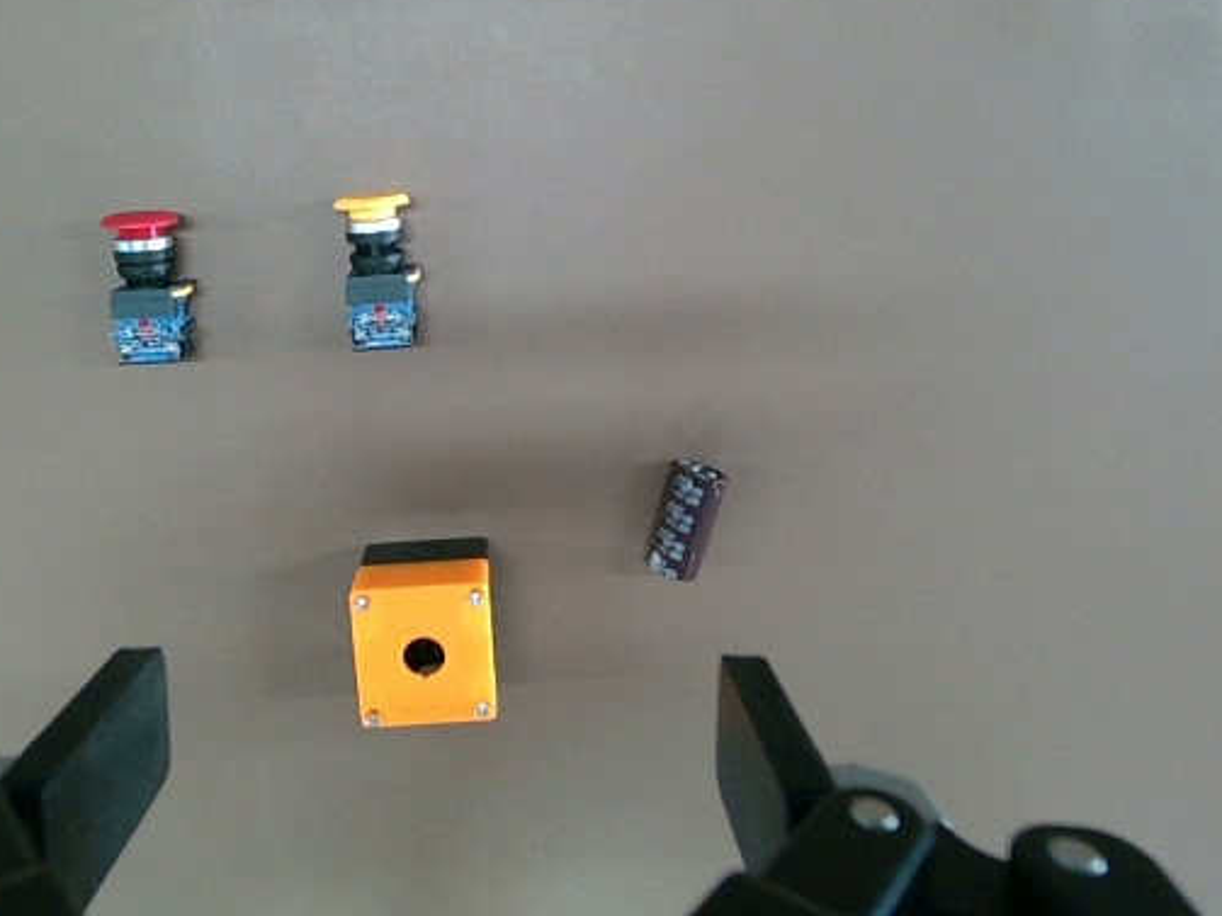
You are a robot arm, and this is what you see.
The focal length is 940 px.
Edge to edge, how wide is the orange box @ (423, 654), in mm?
71 millimetres.
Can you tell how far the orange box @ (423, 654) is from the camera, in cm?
50.5 centimetres.
